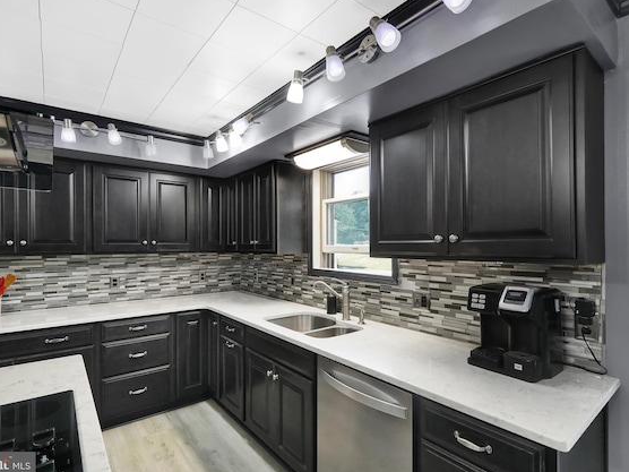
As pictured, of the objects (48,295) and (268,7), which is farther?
(48,295)

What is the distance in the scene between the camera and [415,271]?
2.18 metres

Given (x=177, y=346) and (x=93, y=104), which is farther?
(x=177, y=346)

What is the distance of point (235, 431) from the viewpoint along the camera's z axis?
2688 millimetres

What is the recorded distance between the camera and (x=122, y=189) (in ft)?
10.4

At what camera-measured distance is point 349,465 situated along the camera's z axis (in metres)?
1.70

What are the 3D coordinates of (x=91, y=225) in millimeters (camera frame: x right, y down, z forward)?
(-1921, -87, 3027)

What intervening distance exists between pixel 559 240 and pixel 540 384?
0.57m

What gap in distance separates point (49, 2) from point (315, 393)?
86.6 inches

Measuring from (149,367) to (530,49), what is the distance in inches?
129

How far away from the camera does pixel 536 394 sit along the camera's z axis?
4.16 ft

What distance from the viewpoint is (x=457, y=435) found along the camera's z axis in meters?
1.24

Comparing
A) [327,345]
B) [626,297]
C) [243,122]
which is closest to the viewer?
[626,297]

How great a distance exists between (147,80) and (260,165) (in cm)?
118

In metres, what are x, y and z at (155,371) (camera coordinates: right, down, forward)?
(-1.34, 1.15, 2.96)

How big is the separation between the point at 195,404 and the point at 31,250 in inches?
72.9

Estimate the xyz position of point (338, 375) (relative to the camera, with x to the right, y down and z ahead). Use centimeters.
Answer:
(12, 71, 176)

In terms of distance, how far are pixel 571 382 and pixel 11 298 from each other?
12.6 ft

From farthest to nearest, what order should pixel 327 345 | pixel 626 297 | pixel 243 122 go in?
pixel 243 122 > pixel 327 345 > pixel 626 297

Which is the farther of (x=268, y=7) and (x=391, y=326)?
(x=391, y=326)

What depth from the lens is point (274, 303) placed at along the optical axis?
126 inches

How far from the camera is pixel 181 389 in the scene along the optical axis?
10.1ft

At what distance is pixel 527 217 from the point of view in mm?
1342
